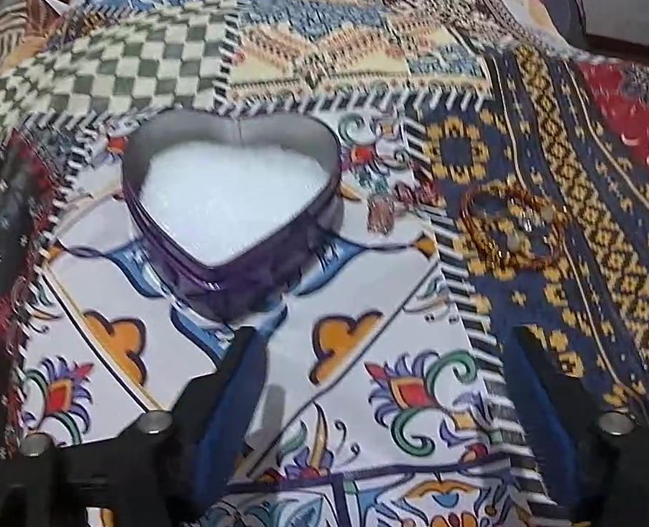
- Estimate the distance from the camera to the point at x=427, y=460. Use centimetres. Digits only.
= 13.6
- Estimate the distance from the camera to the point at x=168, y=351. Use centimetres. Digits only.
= 15.7
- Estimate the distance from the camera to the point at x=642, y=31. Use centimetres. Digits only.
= 140.2
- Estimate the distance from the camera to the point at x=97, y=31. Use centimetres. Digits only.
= 29.5
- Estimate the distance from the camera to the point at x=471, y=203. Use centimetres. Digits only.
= 22.0
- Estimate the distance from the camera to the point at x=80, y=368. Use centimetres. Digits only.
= 15.0
